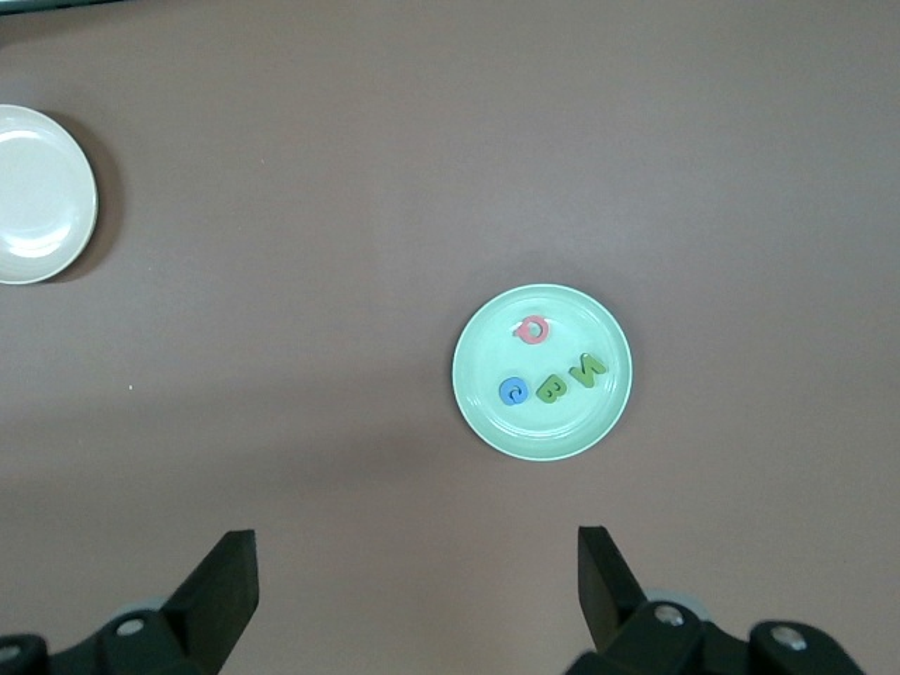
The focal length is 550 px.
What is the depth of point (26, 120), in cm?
62.1
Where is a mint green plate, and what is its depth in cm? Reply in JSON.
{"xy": [542, 359], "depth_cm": 61.9}
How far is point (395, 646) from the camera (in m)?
0.663
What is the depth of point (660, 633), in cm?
9.8
